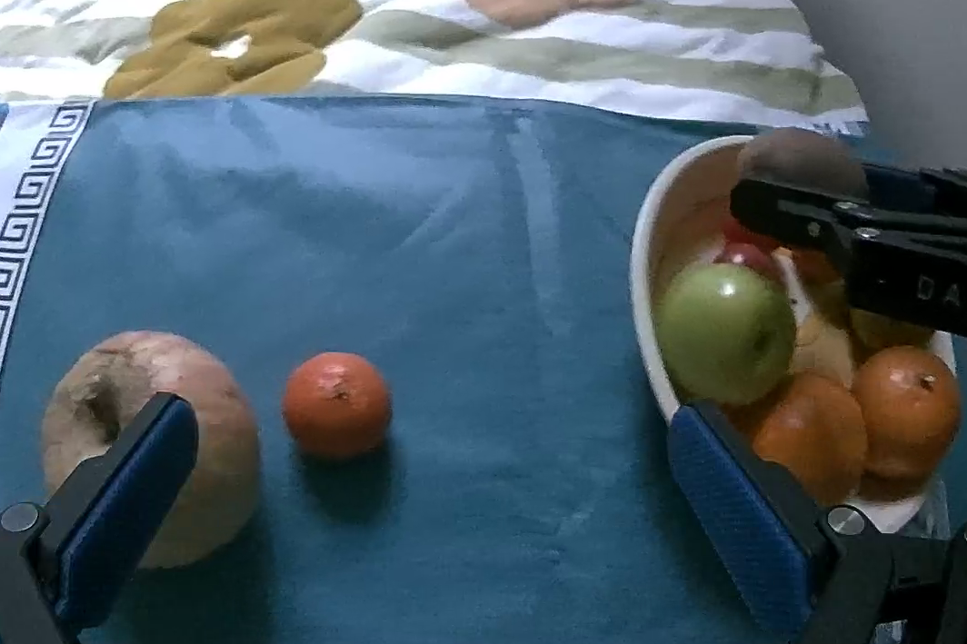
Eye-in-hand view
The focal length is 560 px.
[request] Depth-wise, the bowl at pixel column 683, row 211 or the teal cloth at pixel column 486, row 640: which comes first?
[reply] I'd say the teal cloth.
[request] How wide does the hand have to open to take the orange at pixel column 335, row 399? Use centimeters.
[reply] Roughly 3.6 centimeters.
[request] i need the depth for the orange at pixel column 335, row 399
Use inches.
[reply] Around 6.7 inches.
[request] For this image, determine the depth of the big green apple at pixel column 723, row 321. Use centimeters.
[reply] The camera is 16.8 centimeters from the big green apple at pixel column 723, row 321.
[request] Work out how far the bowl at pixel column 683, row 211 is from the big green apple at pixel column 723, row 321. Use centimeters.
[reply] roughly 8.5 centimeters
